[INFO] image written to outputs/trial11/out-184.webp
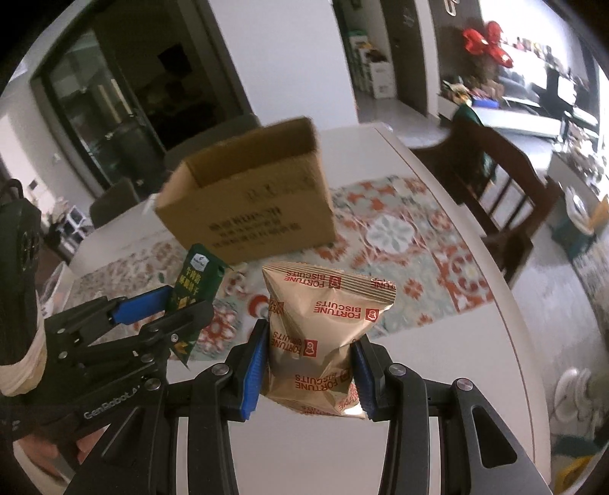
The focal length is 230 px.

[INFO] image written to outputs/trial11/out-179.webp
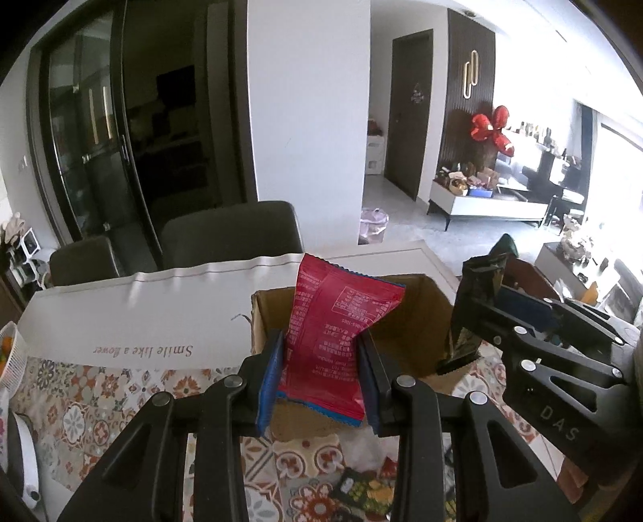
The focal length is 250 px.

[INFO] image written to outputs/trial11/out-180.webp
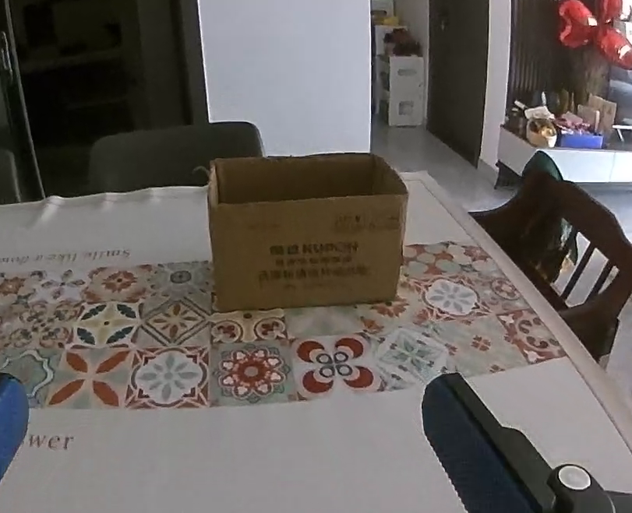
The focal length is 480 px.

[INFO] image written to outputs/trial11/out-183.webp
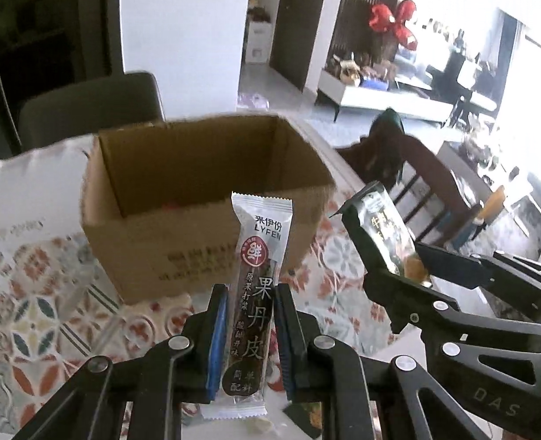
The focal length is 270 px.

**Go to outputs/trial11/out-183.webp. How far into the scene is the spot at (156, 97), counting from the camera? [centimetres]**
~54.8 cm

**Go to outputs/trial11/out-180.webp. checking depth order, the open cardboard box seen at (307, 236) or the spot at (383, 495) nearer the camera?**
the spot at (383, 495)

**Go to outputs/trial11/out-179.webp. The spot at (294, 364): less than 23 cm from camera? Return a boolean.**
true

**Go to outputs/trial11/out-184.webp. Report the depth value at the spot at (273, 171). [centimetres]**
~23.9 cm

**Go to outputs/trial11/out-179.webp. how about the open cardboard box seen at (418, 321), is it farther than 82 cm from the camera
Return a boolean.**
false

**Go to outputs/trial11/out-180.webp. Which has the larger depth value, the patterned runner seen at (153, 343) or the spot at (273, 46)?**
the spot at (273, 46)

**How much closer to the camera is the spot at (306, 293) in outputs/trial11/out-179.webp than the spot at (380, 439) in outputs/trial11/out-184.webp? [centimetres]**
5.9 cm

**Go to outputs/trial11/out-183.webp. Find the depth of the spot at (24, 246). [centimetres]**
~29.0 cm

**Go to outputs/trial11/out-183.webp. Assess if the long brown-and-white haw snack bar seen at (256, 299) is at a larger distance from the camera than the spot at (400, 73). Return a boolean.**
false

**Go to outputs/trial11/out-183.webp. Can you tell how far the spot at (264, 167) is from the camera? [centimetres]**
~38.6 cm

